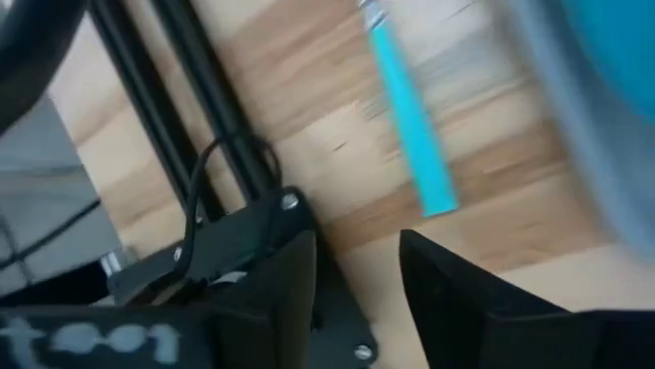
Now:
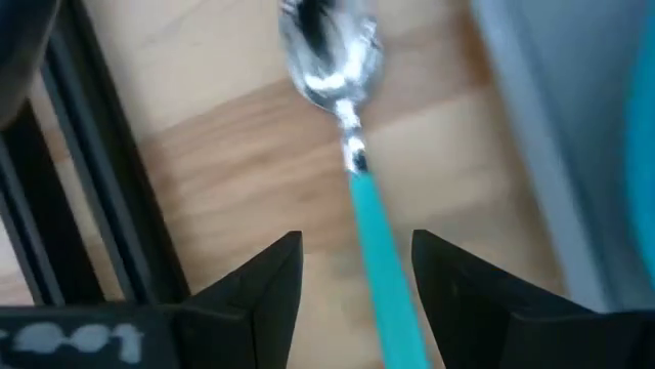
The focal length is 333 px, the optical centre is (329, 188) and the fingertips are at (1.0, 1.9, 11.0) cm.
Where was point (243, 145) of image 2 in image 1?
[290, 30]
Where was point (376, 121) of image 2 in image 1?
out of view
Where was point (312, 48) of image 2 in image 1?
out of view
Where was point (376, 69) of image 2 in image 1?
out of view
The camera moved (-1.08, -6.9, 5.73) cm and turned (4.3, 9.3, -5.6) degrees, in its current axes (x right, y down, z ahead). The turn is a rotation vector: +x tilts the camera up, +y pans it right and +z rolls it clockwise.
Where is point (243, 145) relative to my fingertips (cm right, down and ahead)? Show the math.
Match in image 1: (290, 30)
Lens distortion: small
Without the rotation = (290, 30) rotated by (-4.3, -9.3, 5.6) degrees = (251, 50)
Parallax in y = 50 − 145 = -95 px
Pixels from centre = 50 − 188 = -138 px
Depth = (focal length × move down − pixels from centre × move ahead) ÷ parallax = (333 × (-6.9) − (-138) × 5.73) ÷ (-95) = (-2297.7 − (-790.74)) ÷ (-95) = -1506.96 ÷ (-95) = 15.9 cm
Right of the camera = (x − centre x) × depth ÷ focal length = (243 − 329) × 15.9 ÷ 333 = -4.1 cm
Down from the camera = (y − centre y) × depth ÷ focal length = (145 − 188) × 15.9 ÷ 333 = -2.1 cm
From the fingertips = (right, down, depth) − fingertips = (-4.1, -2.1, 15.9) − (1.0, 1.9, 11.0) = (-5.1, -4.0, 4.9) cm
Would the fingertips close on that exact spot? no
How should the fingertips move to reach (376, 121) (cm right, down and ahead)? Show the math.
Match in image 1: out of view, so can't triangulate
Depth by eye ≈ 14.6 cm
Right of the camera = (x − centre x) × depth ÷ focal length = (376 − 329) × 14.6 ÷ 333 = 2.1 cm
Down from the camera = (y − centre y) × depth ÷ focal length = (121 − 188) × 14.6 ÷ 333 = -2.9 cm
From the fingertips = (right, down, depth) − fingertips = (2.1, -2.9, 14.6) − (1.0, 1.9, 11.0) = (1.1, -4.8, 3.6) cm
Would the fingertips close on that exact spot? no
